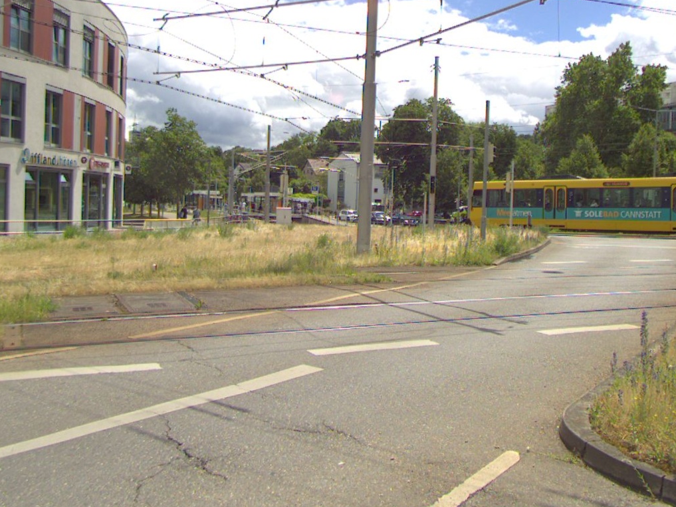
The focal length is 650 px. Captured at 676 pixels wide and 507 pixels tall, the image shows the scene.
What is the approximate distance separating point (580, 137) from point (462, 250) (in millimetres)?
55825

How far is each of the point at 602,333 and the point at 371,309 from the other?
9.57 feet

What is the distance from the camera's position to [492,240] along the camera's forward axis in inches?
712

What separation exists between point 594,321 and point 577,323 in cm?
42

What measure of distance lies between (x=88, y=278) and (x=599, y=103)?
7526 centimetres

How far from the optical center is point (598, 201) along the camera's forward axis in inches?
1611

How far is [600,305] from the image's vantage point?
32.5 ft

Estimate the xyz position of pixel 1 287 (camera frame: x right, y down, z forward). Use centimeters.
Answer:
(-511, 50, 971)

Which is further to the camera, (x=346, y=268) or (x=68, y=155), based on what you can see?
(x=68, y=155)

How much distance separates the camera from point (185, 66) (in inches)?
751

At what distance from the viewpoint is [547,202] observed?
139ft

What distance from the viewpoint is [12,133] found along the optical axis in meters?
29.0

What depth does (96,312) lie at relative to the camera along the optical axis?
8.33 m

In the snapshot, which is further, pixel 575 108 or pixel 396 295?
pixel 575 108

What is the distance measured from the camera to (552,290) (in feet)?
37.7

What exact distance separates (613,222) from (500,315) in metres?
34.9

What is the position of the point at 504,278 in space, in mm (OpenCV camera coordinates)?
(3208, 435, 12926)

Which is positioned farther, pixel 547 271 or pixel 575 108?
pixel 575 108

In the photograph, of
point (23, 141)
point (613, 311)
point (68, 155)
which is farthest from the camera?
point (68, 155)

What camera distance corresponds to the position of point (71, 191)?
34.0 metres

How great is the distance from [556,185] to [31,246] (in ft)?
111

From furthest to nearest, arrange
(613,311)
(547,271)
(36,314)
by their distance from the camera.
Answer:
(547,271) → (613,311) → (36,314)

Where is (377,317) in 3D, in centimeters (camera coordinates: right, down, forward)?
(49, 78, 853)
